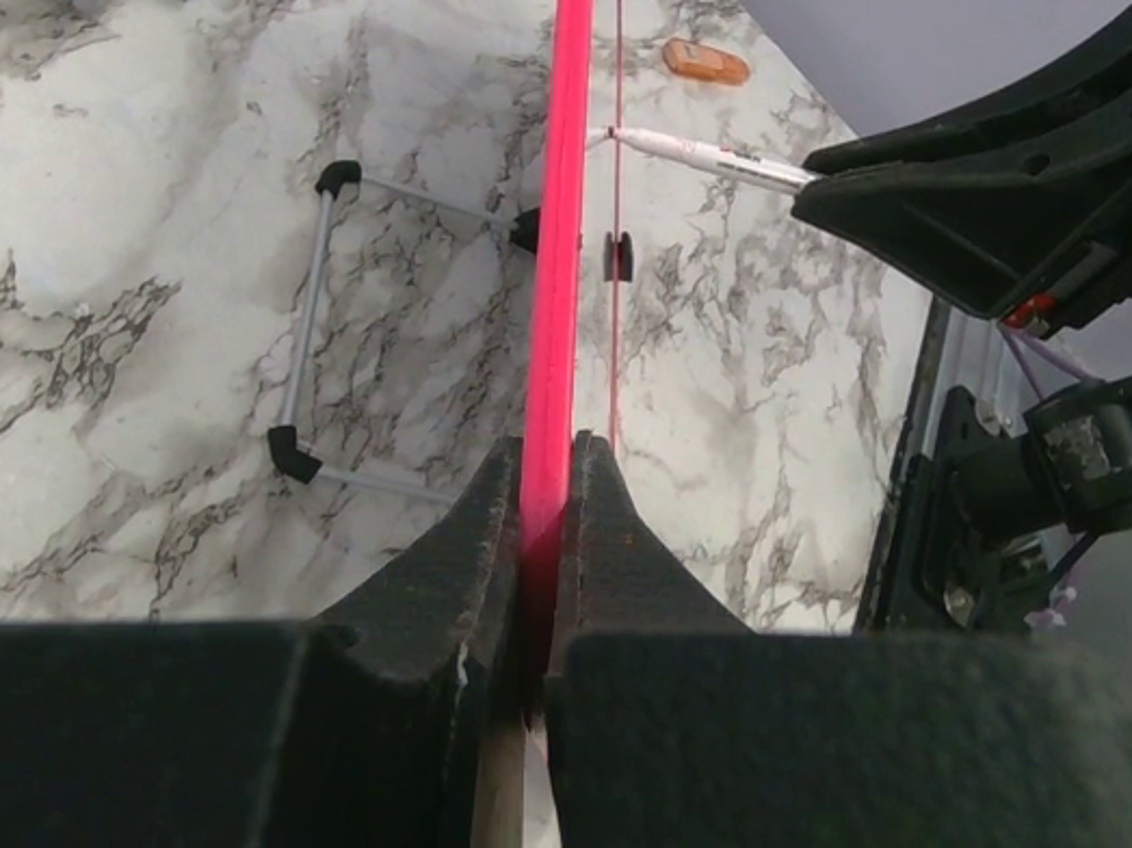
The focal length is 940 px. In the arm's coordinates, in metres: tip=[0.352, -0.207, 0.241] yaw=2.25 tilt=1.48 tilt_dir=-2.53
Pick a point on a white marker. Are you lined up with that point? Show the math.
White marker: pixel (782, 171)
Spot straight below the gripper: (173, 715)
Gap right in the picture ≈ 0.126 m
Gap up in the picture ≈ 0.169 m
Picture right, in the arm's axes = (cos(yaw), sin(yaw)) = (cos(2.25), sin(2.25)) = (-0.628, 0.778)
Picture up, in the arm's axes = (-sin(yaw), cos(yaw)) = (-0.778, -0.628)
Move = gap right × picture right + gap up × picture up = 0.126 × (-0.628, 0.778) + 0.169 × (-0.778, -0.628) = (-0.211, -0.008) m
Goal = tip + move = (0.352, -0.207) + (-0.211, -0.008) = (0.141, -0.215) m
Length of the move = √((-0.211)² + (-0.008)²) = 0.211 m
Lined up (within 0.02 m)? 0.211 ≥ 0.02, so no
